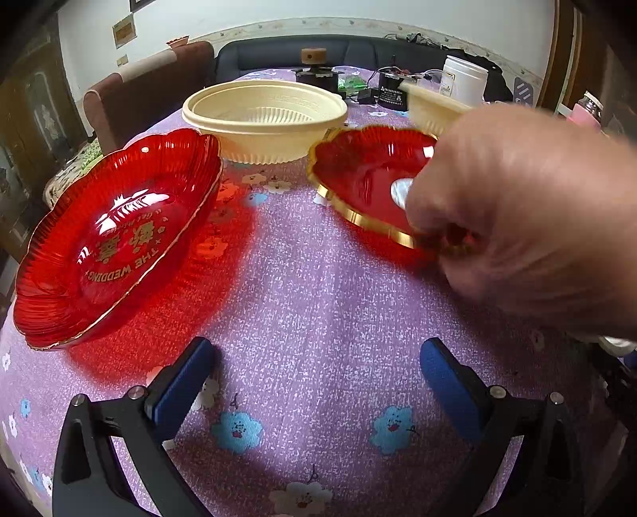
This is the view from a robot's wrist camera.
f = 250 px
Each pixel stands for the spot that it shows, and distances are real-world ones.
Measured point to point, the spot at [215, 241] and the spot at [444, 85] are 44.8 centimeters apart.
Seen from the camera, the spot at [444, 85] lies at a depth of 29.6 centimeters.
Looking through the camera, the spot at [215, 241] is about 14.6 centimeters away.
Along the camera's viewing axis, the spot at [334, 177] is 15.4 centimeters out.
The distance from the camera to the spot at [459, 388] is 6.7 centimeters.
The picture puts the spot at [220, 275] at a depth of 13.2 centimeters.
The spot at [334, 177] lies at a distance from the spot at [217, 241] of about 8.6 centimeters.
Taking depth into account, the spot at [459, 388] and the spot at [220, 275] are 12.9 centimeters apart.
